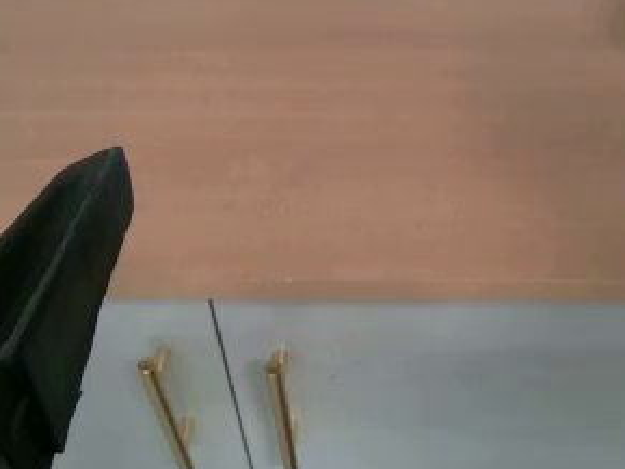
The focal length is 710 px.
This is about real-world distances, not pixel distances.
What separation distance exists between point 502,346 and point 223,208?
19.3cm

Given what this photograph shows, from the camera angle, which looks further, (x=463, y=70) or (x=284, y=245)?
(x=463, y=70)

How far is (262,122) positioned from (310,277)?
0.148m

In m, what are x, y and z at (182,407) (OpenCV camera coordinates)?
(-0.091, 0.121, 0.511)

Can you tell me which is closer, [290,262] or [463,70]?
[290,262]

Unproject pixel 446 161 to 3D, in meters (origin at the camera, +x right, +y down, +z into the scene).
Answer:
(0.088, -0.049, 0.461)

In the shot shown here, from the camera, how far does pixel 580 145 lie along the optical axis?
0.467m

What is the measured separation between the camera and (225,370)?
0.468m

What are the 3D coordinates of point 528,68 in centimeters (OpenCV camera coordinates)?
(16.7, -12.9, 53.3)

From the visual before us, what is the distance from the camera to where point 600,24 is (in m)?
0.577

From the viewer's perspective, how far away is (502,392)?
49.2 centimetres

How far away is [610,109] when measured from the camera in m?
0.495

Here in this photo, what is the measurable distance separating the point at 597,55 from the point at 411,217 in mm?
241

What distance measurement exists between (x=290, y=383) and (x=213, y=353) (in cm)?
6.3

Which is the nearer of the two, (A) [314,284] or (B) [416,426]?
(A) [314,284]

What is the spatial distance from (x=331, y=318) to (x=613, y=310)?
16.0cm

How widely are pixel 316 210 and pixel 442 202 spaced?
0.078 m

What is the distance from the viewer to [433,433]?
0.544 metres

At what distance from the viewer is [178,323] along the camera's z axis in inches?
16.50

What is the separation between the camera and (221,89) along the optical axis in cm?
52.3

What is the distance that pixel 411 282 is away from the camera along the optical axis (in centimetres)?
39.2
